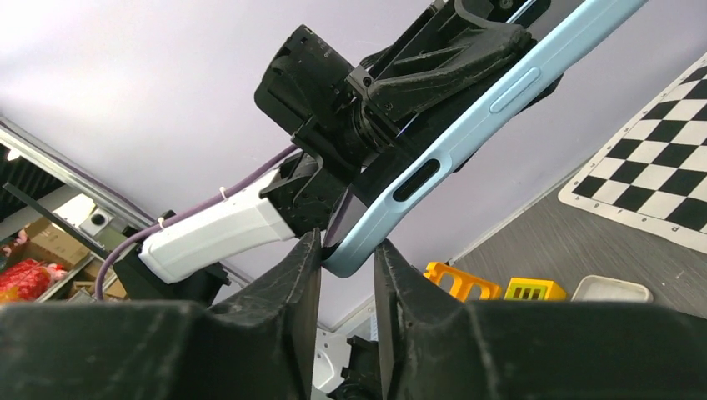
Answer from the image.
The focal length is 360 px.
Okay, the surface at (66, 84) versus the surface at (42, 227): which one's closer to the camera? surface at (66, 84)
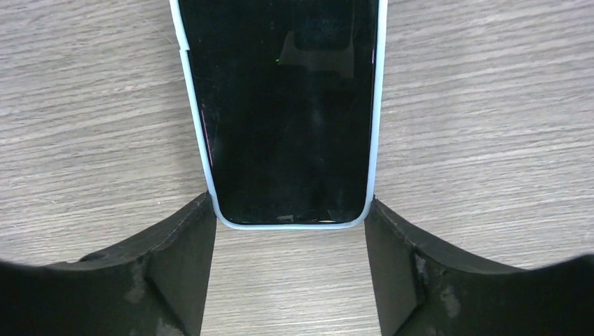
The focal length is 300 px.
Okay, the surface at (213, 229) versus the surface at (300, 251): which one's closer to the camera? surface at (213, 229)
